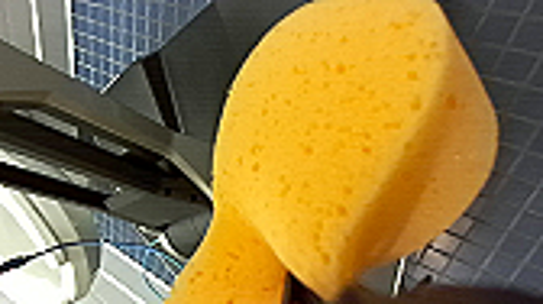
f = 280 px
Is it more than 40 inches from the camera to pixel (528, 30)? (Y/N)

N

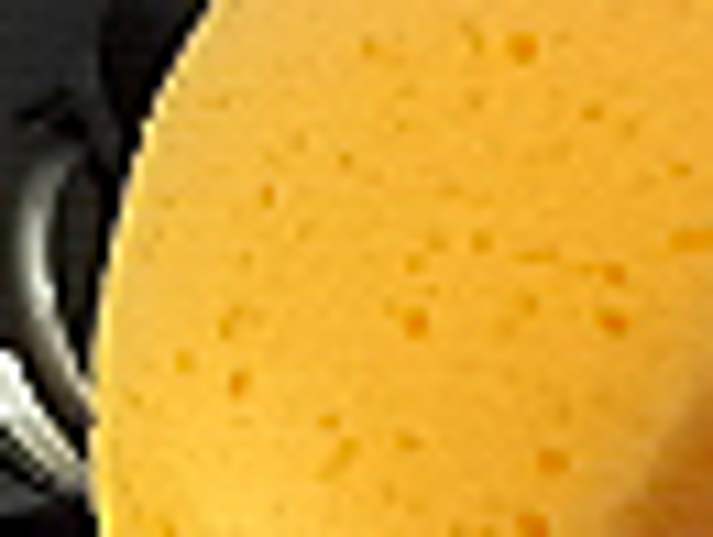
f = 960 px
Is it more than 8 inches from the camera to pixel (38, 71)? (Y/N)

Y

